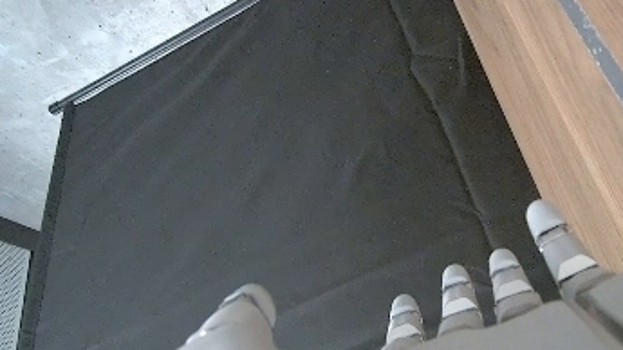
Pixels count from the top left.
<question>What's the spatial distance between the spot at <161, 244> and the spot at <248, 13>? Give it in meters. Return JSON.</question>
<answer>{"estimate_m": 0.496}</answer>
<question>Quick one: depth of the spot at <161, 244>? Give it in meters. Return JSON.</question>
<answer>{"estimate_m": 0.719}</answer>
<question>Is the spot at <324, 136> further away from the camera than the spot at <248, 13>? Return JSON.</question>
<answer>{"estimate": false}</answer>
<question>Is distance camera to the spot at <91, 166> smaller than 2m? Return JSON.</question>
<answer>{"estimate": true}</answer>
